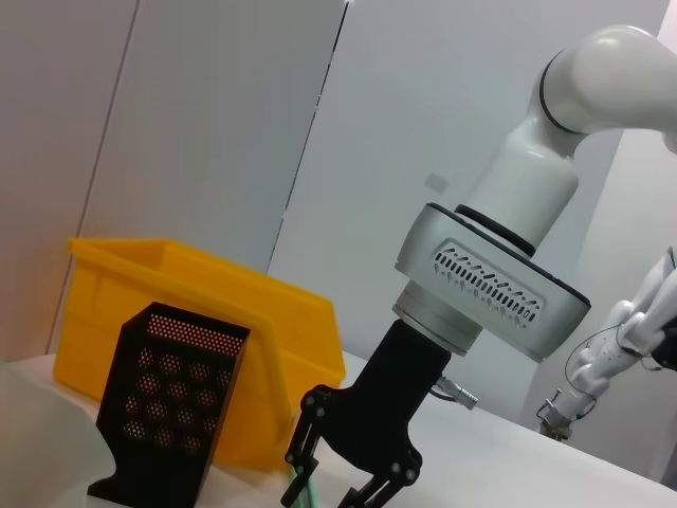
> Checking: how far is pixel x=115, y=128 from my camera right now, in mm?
around 568 mm
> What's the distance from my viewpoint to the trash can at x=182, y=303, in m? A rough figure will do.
around 0.48 m
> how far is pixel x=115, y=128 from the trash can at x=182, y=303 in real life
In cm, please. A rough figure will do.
around 19 cm
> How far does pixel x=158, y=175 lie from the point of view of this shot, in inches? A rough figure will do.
around 25 in
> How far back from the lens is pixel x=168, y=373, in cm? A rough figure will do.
around 39 cm
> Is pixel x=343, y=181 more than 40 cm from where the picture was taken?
yes
